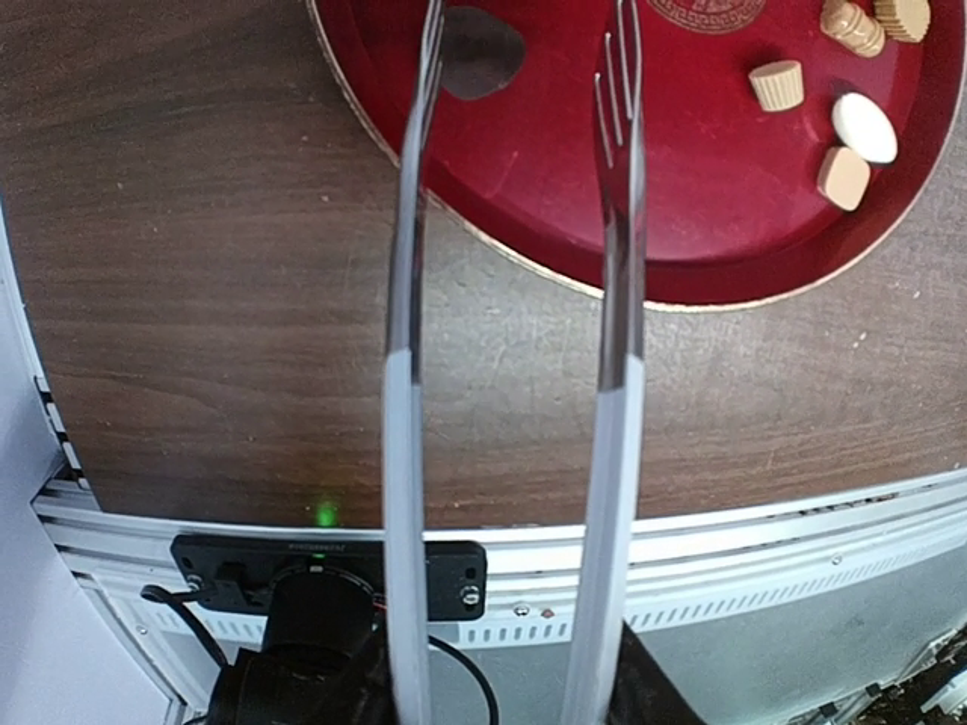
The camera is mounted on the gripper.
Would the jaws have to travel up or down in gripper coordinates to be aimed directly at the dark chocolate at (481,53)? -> up
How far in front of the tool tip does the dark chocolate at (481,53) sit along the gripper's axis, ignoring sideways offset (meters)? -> roughly 0.119 m
